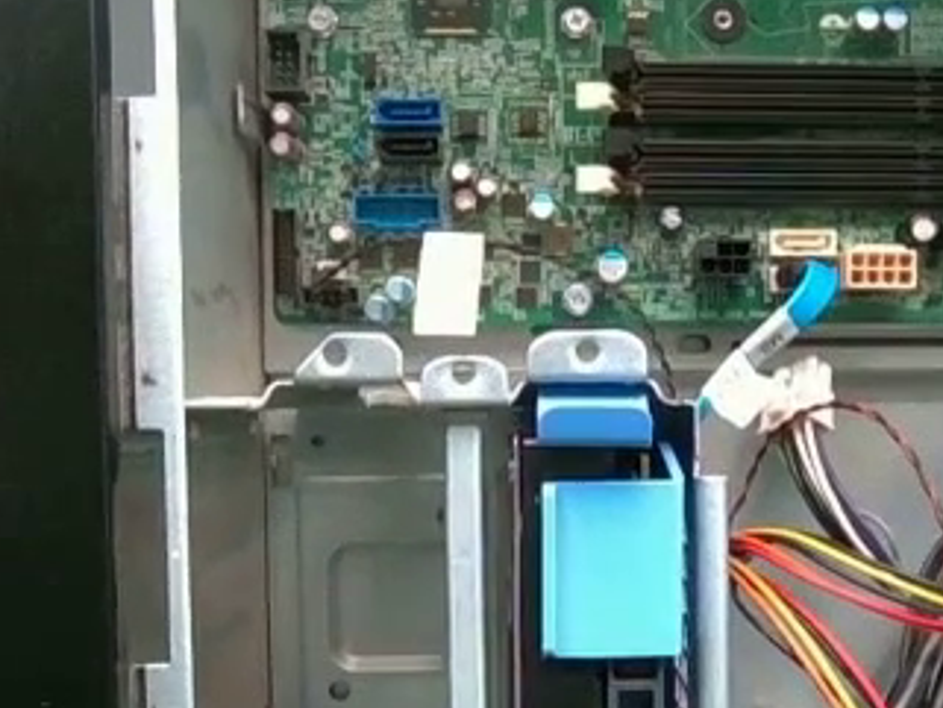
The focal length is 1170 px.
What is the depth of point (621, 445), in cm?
16.8
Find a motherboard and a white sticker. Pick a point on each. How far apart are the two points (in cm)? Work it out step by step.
Motherboard: pixel (627, 10), depth ≈ 30.7 cm
White sticker: pixel (450, 265), depth ≈ 25.1 cm
Difference in the image plane ≈ 8.7 cm
Depth difference = 30.7 − 25.1 = 5.6 cm
Distance = √(difference in the image plane² + depth difference²) = √(8.7² + 5.6²) = 10.3 cm
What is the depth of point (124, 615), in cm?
15.6
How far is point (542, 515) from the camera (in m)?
0.17
